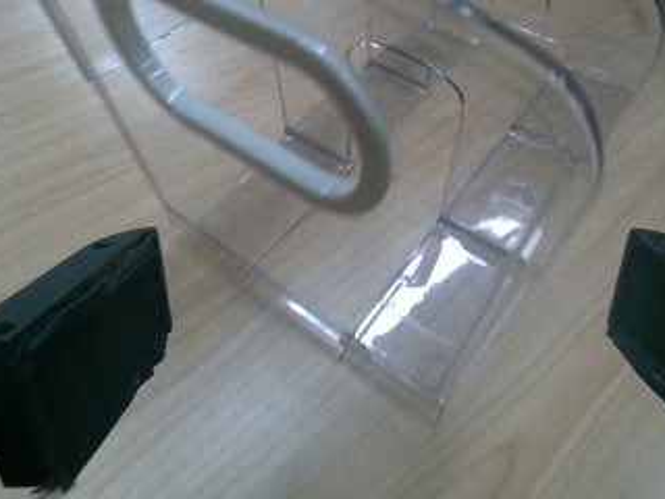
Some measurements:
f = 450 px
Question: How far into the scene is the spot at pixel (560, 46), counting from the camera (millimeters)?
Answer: It's roughly 291mm from the lens.

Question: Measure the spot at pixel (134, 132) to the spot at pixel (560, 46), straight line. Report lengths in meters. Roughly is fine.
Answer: Straight line: 0.27m.

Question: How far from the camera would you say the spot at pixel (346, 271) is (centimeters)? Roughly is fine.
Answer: Looks like 20cm.

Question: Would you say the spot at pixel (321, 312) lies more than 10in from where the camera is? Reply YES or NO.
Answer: NO

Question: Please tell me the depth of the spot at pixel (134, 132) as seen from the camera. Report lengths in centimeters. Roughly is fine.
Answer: Close to 26cm.

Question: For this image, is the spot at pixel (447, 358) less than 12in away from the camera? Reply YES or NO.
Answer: YES

